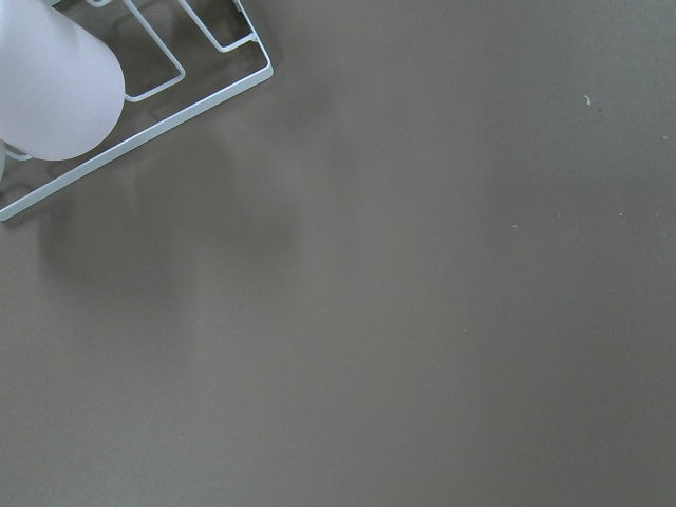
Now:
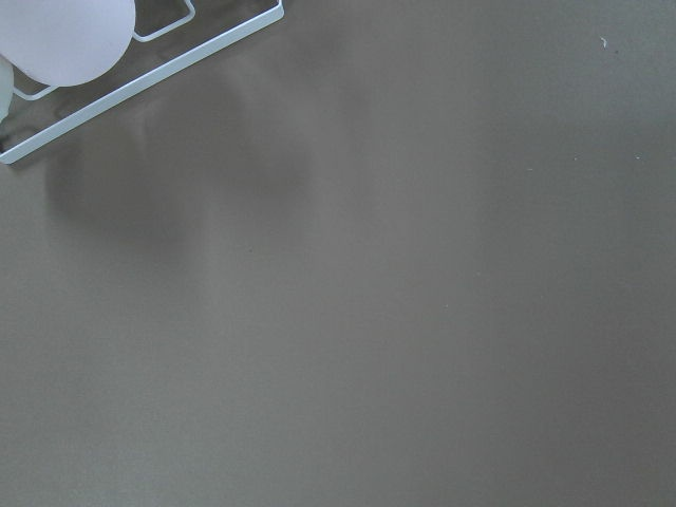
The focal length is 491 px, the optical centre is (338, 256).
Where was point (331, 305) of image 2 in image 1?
[320, 361]
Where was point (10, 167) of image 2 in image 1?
[3, 224]
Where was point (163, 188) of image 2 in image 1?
[154, 245]
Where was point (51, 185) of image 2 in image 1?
[43, 242]
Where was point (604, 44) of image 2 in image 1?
[588, 102]
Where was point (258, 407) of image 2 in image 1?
[248, 462]
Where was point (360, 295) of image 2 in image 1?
[349, 351]
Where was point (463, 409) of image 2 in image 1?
[450, 464]
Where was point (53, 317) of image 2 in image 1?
[45, 373]
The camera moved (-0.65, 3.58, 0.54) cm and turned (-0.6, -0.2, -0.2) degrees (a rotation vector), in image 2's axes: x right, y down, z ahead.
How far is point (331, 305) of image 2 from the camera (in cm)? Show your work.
Match in image 1: (320, 361)
Lens distortion: small
Corrected for the turn = (320, 361) rotated by (0.6, 0.2, 0.2) degrees = (321, 356)
Disparity in y = 356 - 305 = 51 px
Pixels from centre = 356 - 256 = 100 px
Depth = (focal length * move down - pixels from centre * move ahead) / disparity = (491 * 3.58 - 100 * 0.54) / 51 = (1757.78 - 54) / 51 = 1703.78 / 51 = 33.4 cm
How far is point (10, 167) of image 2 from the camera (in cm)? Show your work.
Match in image 1: (3, 224)
Lens distortion: small
Corrected for the turn = (3, 224) rotated by (0.6, 0.2, 0.2) degrees = (5, 218)
Disparity in y = 218 - 167 = 51 px
Pixels from centre = 218 - 256 = -38 px
Depth = (focal length * move down - pixels from centre * move ahead) / disparity = (491 * 3.58 - (-38) * 0.54) / 51 = (1757.78 - (-20.52)) / 51 = 1778.3 / 51 = 34.9 cm
